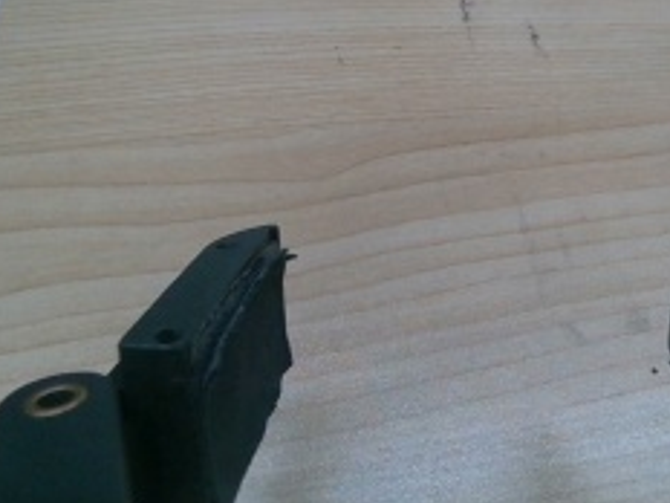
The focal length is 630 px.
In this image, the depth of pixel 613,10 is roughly 19 cm.
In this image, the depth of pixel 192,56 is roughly 18 cm.
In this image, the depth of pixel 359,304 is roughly 14 cm.
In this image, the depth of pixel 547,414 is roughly 12 cm.
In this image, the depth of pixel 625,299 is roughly 14 cm.
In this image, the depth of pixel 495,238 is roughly 15 cm.
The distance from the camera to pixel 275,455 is 12 cm.
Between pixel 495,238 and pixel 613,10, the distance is 10 cm.
